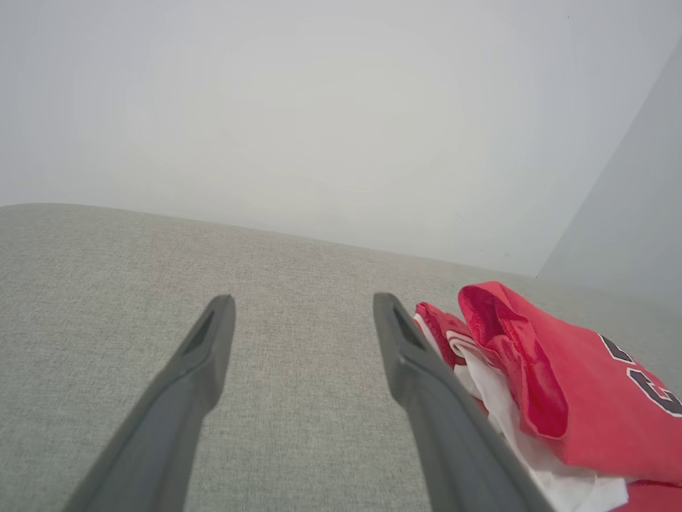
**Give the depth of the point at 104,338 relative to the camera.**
22.9 centimeters

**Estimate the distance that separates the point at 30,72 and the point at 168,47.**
20.7 centimeters

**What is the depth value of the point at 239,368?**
23.5 centimeters

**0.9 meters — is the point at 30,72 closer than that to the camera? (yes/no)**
Yes

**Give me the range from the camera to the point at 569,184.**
71.5 centimeters

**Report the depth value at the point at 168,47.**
46.7 centimeters

